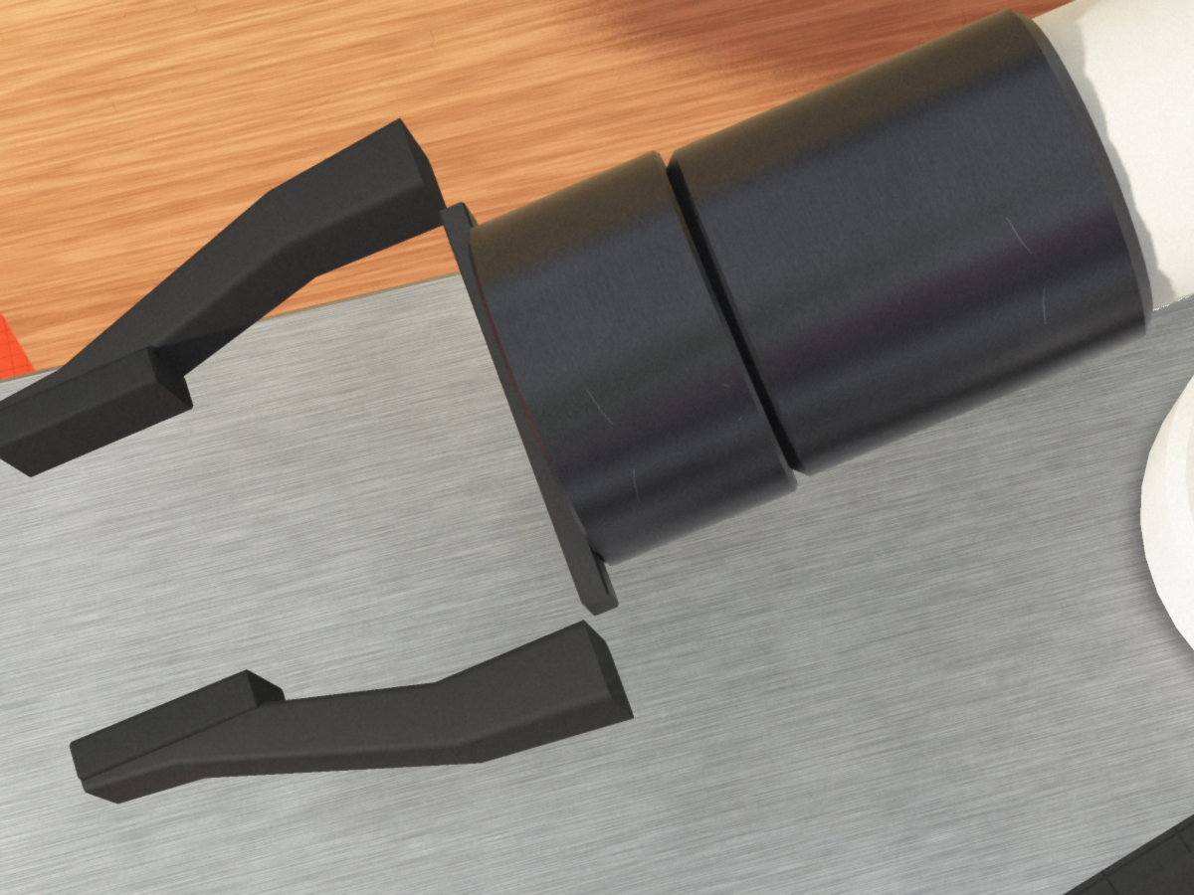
Q1. Which is further off, the spot at (512, 636) or the spot at (1064, 0)? Return JSON.
A1. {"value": "spot at (1064, 0)"}

Q2. Roughly how far is the spot at (470, 224) from the spot at (818, 800) in the actual scene, in cm? Return JSON.
A2. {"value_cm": 17.5}

Q3. Measure the spot at (1010, 382) to the spot at (430, 710), straight line. [cm] Return JSON.
A3. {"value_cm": 13.2}

Q4. What depth does the camera see the spot at (141, 464) at, in cm? Return JSON.
A4. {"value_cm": 60.2}

Q5. Guess how far the spot at (818, 800) is from the lens. [cm] Return JSON.
A5. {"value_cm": 57.2}

Q6. Work out how far the spot at (430, 710) is from the camera's viewpoint. [cm] Return JSON.
A6. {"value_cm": 45.9}

Q7. what is distance of the spot at (1010, 382) to the camera
[cm] Return JSON.
A7. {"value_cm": 46.2}

Q8. Tell me if the spot at (470, 224) is nearer to the camera than 24 centimeters. Return JSON.
A8. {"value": false}

